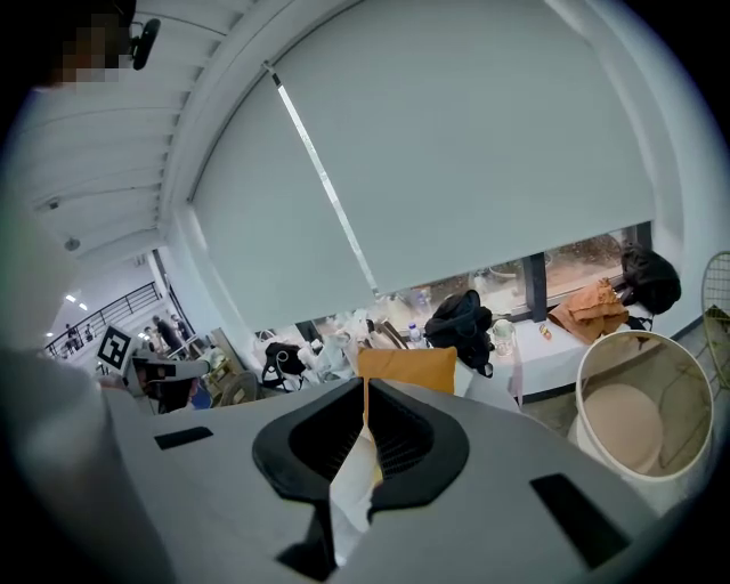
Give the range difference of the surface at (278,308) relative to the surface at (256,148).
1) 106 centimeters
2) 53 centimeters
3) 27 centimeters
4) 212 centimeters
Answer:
2) 53 centimeters
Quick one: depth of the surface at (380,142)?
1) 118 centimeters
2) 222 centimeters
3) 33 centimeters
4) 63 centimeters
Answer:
4) 63 centimeters
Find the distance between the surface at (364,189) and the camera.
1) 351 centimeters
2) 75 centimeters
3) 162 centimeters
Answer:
2) 75 centimeters
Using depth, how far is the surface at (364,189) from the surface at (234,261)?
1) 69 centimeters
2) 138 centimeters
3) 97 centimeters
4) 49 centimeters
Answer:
2) 138 centimeters
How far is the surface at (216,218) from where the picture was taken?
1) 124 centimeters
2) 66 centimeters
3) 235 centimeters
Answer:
1) 124 centimeters
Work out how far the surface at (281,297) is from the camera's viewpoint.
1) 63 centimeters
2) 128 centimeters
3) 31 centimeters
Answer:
2) 128 centimeters
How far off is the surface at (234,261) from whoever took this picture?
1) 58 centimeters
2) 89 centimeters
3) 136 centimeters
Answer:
3) 136 centimeters
